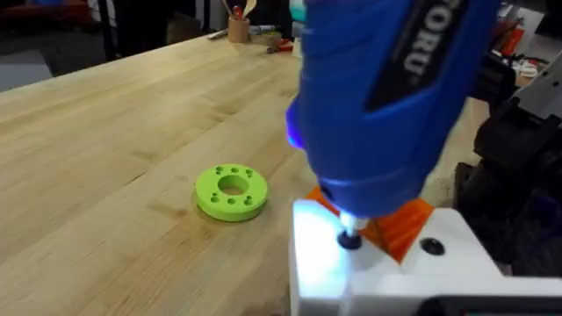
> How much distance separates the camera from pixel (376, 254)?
98 mm.
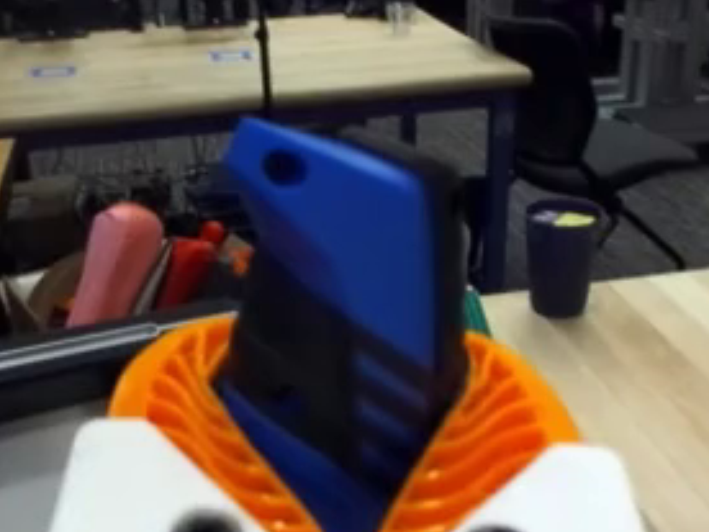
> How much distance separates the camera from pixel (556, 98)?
2704 mm.
